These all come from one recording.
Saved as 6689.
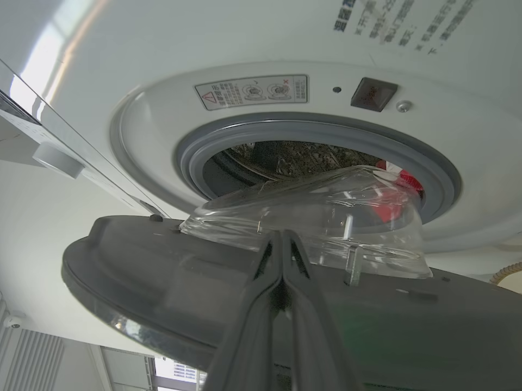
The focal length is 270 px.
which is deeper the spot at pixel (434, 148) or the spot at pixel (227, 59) the spot at pixel (434, 148)
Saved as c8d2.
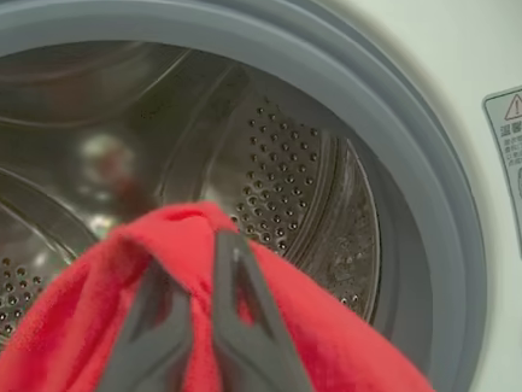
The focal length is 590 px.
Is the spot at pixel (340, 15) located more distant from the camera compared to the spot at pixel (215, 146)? nope
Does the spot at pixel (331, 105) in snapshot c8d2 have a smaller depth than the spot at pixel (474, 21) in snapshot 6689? nope
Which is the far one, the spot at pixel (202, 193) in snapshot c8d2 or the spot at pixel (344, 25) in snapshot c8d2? the spot at pixel (202, 193) in snapshot c8d2
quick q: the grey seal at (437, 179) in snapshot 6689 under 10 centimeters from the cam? nope
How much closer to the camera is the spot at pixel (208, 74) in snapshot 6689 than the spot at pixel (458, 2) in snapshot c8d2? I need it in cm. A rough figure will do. 5 centimeters
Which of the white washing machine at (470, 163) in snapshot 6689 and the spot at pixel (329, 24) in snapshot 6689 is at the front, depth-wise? the spot at pixel (329, 24) in snapshot 6689
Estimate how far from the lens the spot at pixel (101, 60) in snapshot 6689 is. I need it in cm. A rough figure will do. 16 centimeters
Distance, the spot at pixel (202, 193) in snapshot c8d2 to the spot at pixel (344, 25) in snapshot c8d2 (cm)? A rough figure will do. 36 centimeters
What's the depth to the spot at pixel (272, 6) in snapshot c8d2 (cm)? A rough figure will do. 20 centimeters
